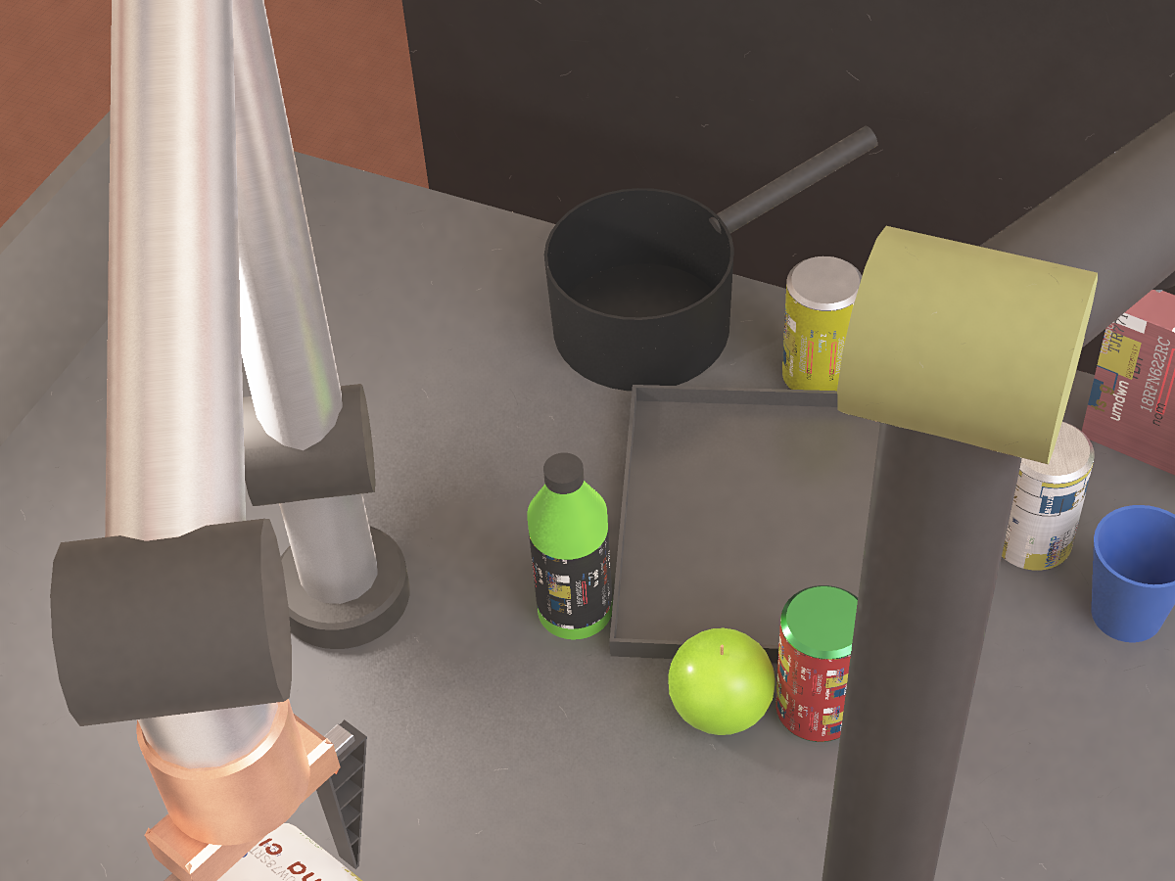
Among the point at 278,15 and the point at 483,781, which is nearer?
the point at 483,781

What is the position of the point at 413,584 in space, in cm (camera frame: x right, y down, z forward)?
(-14.5, 12.1, 157.4)

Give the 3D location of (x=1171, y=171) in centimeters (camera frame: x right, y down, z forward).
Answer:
(24.5, -11.3, 79.0)

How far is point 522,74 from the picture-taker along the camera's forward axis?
220.9 cm

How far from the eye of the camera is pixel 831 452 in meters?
1.64

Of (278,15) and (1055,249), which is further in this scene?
(278,15)

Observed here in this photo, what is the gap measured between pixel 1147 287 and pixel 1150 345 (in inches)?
31.13

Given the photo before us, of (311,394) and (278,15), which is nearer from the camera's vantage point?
(311,394)

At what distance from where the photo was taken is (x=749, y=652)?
4.689ft

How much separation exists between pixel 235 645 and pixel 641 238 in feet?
3.39

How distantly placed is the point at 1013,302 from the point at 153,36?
498mm

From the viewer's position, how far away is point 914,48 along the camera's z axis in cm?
194.4

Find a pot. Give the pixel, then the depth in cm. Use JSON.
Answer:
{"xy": [658, 275], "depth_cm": 179.4}

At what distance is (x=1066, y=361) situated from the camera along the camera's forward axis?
2.180ft

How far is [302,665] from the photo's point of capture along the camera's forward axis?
1.53 meters

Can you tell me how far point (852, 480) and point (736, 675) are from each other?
0.28m

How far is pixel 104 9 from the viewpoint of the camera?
3420 millimetres

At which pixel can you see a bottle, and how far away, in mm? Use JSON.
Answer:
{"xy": [570, 551], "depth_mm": 1441}

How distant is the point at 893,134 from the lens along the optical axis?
6.685 feet
